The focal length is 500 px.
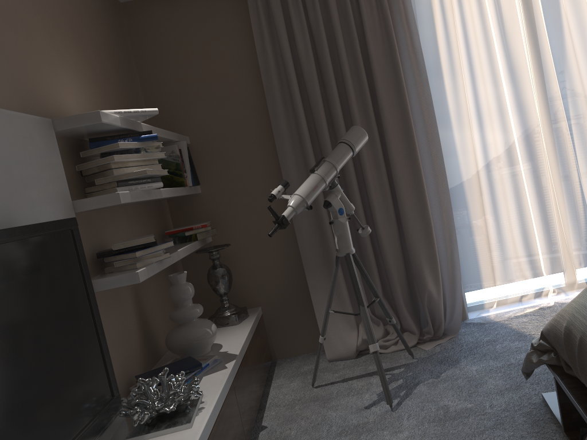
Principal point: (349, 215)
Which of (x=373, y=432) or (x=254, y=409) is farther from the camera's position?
(x=254, y=409)

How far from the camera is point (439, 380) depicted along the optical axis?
104 inches

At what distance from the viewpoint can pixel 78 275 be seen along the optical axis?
166cm

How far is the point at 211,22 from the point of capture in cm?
325

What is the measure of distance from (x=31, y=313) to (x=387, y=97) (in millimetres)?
2361

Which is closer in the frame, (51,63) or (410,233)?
(51,63)

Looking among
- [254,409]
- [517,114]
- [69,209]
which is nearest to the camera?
[69,209]

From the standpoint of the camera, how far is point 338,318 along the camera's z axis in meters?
3.24

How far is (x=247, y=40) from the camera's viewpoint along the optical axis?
129 inches

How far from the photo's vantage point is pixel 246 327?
2.96m

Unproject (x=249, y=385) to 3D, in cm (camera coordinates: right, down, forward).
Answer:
(-51, 88, 258)

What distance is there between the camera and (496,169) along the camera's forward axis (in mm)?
3341

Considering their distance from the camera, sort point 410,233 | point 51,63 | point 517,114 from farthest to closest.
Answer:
point 517,114 → point 410,233 → point 51,63

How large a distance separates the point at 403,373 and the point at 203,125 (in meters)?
1.99

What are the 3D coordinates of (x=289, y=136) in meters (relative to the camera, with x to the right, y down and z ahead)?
(-0.38, -0.51, 3.24)

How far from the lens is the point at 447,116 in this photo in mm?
3330

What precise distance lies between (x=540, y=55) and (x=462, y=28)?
54cm

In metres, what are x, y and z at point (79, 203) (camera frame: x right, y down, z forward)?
(-1.07, -0.05, 2.00)

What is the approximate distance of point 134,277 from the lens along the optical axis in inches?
79.9

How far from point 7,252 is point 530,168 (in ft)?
9.87

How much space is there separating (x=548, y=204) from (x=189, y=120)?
2.44 meters

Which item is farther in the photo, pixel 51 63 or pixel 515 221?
pixel 515 221

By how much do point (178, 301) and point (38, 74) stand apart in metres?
1.19
